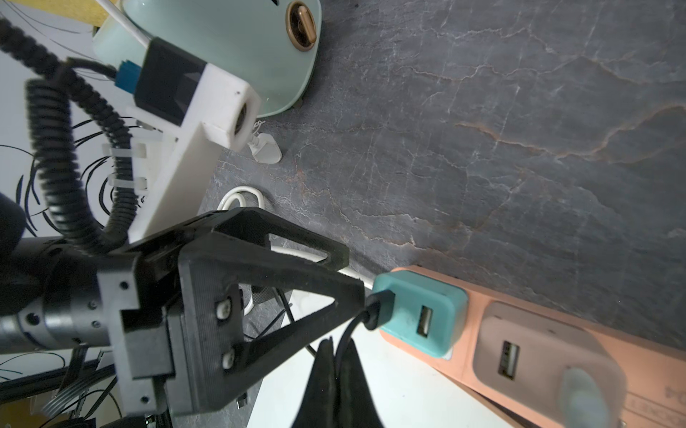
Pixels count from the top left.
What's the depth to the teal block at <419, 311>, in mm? 109 mm, roughly.
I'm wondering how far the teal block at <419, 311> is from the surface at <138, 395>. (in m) 0.119 m or so.
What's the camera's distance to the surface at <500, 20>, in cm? The depth is 17.7 cm.
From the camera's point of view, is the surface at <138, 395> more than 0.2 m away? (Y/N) N
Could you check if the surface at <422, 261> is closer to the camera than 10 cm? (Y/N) N
